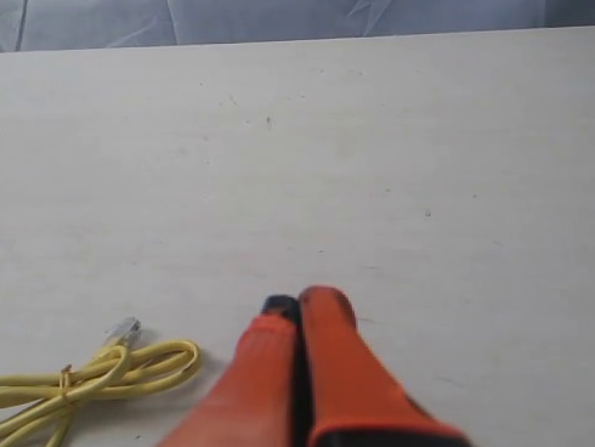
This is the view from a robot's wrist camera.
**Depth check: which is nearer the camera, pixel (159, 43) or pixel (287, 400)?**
Pixel (287, 400).

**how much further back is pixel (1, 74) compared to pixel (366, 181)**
Roughly 20.3 centimeters.

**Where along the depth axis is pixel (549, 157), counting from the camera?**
Roughly 45.0 centimeters.

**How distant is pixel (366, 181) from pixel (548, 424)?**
Roughly 20.9 centimeters.

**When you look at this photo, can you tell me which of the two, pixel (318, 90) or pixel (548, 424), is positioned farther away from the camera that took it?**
Pixel (318, 90).

